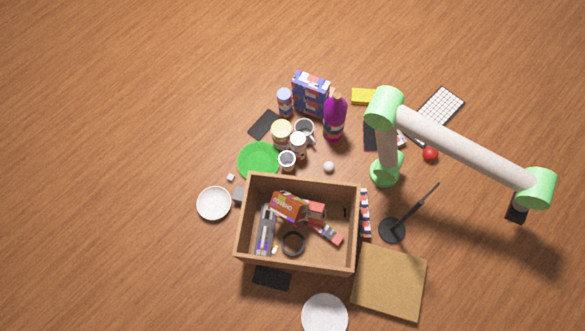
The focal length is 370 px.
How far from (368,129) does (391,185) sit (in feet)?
0.872

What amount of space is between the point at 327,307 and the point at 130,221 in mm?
853

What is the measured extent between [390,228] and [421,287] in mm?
236

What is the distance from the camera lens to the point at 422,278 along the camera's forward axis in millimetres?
1324

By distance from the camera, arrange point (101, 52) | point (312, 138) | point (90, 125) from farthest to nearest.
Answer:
point (101, 52) → point (90, 125) → point (312, 138)

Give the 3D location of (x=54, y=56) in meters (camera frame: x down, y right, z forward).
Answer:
(-0.541, -1.180, 1.813)

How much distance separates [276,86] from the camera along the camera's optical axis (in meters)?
1.688

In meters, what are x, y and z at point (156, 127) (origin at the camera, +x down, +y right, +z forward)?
(-0.168, -0.610, 1.641)

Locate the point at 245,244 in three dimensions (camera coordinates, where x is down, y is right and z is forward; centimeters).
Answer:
(29.0, -17.3, 134.3)

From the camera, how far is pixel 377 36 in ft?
5.779

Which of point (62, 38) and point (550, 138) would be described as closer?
point (550, 138)

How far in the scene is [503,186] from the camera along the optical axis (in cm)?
146.9

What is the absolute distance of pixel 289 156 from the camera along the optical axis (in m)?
1.505

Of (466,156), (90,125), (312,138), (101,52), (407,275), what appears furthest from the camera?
(101,52)

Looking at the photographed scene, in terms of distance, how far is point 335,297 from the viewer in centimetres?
132.8

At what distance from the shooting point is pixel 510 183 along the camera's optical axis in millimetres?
1086

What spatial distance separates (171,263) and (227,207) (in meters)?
0.301

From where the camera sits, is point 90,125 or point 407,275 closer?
point 407,275

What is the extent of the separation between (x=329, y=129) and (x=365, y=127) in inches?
8.21

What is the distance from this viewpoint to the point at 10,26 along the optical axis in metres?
1.896

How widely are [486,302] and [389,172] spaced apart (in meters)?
0.581

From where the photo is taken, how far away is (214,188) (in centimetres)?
149.8
